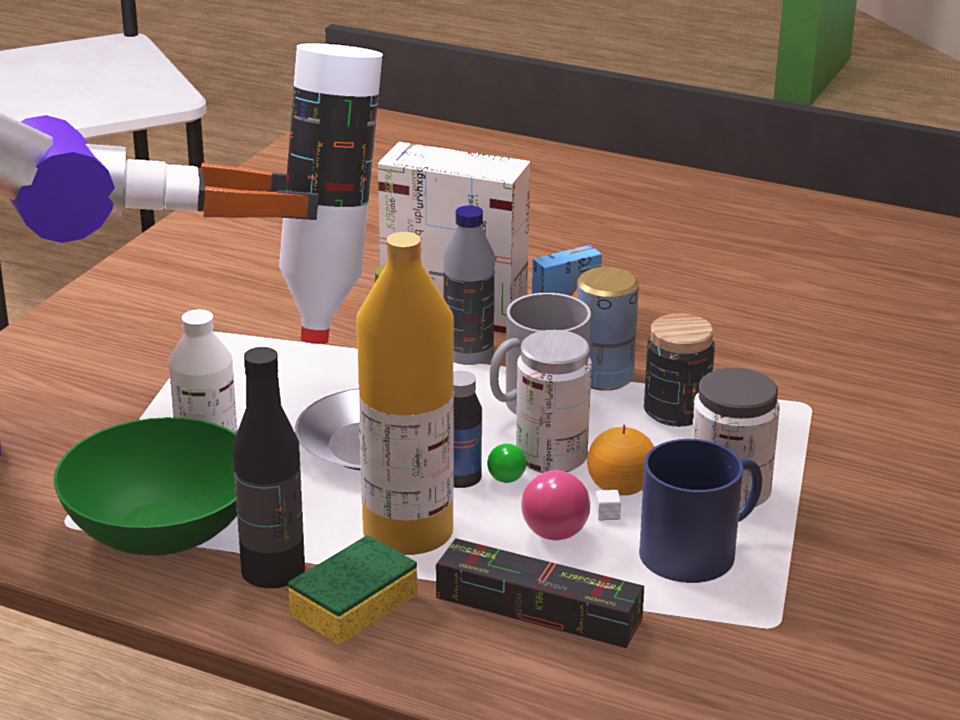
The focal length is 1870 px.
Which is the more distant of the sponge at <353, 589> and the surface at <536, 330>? surface at <536, 330>
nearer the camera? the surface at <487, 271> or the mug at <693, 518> mug at <693, 518>
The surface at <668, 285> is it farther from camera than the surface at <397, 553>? yep
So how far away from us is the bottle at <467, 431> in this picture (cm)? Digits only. 184
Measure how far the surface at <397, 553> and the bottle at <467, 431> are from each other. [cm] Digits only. 18
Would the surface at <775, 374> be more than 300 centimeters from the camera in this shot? nope
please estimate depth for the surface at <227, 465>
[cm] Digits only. 184
